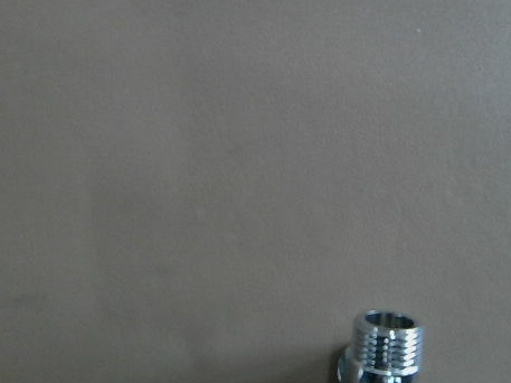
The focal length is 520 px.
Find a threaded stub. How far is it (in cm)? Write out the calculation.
Position in the image: (387, 348)
Endpoints: (354, 341), (422, 345)
Span in the image = sqrt((422 - 354)^2 + (345 - 341)^2) = 68 px
Physical span ≈ 1.9 cm
Depth = focal length * physical span / span in the image = 520 * 1.9 / 68 = 14.5 cm
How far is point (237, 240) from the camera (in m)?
0.178
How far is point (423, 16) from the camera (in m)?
0.175
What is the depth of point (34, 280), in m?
0.178
